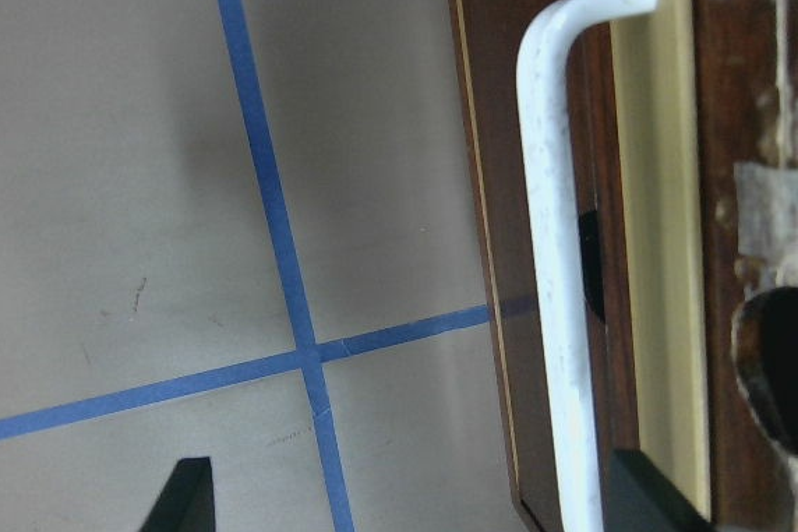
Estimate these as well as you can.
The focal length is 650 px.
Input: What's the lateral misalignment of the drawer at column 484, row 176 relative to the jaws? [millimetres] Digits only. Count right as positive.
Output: +46
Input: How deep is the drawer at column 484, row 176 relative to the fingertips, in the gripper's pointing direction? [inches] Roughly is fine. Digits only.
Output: 6
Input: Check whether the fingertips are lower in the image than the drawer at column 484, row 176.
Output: yes
